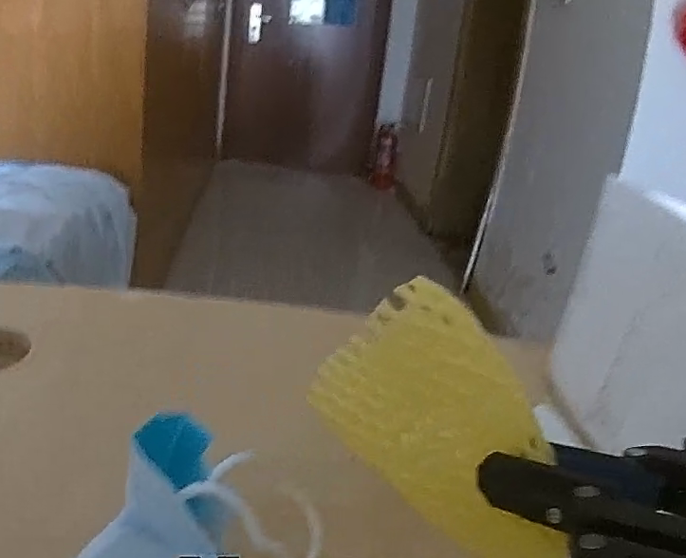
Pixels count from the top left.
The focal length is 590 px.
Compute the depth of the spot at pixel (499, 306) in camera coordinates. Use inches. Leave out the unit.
85.2
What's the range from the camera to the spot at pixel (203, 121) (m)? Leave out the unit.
2.785
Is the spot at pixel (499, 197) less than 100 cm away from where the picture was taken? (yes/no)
No
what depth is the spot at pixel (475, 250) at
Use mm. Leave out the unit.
2405
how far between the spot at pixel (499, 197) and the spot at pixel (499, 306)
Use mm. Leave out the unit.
440
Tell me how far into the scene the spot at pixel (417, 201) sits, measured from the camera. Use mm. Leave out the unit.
3321
